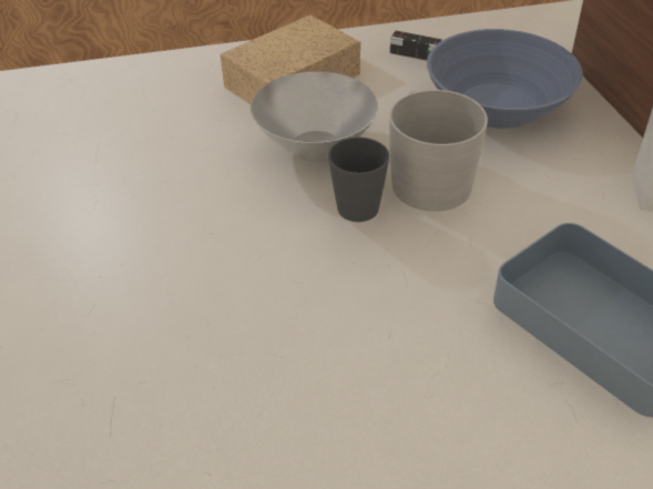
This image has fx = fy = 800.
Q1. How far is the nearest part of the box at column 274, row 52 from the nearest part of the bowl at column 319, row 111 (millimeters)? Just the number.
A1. 11

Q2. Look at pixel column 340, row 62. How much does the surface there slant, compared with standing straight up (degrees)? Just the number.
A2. 0

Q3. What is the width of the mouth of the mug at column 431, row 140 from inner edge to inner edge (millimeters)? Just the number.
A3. 83

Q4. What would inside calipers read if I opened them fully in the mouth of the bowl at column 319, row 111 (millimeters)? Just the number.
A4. 120

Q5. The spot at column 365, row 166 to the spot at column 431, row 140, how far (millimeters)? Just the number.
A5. 83

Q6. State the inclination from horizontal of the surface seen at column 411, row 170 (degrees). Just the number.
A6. 86

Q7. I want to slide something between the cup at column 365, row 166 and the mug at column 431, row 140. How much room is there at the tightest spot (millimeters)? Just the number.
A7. 9

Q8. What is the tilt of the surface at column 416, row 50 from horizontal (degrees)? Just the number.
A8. 90

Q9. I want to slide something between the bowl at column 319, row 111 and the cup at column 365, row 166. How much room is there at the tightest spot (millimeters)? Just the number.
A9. 15

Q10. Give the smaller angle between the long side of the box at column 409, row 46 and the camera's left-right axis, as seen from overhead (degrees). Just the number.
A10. 22

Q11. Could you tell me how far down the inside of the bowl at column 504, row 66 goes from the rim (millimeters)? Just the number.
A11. 45

